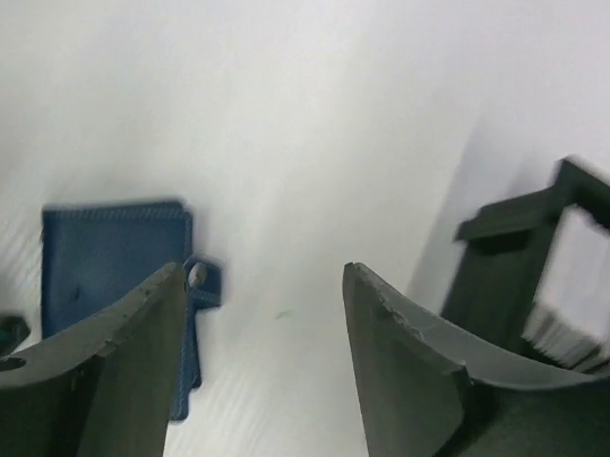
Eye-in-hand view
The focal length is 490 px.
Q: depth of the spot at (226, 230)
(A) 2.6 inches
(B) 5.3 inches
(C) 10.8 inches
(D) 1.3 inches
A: (C)
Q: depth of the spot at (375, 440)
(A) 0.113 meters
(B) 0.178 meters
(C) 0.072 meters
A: (A)
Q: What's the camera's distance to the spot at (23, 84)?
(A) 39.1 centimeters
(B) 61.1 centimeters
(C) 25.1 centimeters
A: (C)
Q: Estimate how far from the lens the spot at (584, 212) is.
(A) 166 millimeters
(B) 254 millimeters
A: (B)
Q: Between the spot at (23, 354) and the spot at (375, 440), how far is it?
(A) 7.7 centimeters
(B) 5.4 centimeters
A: (A)
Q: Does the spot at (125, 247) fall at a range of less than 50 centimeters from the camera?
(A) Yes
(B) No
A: (A)
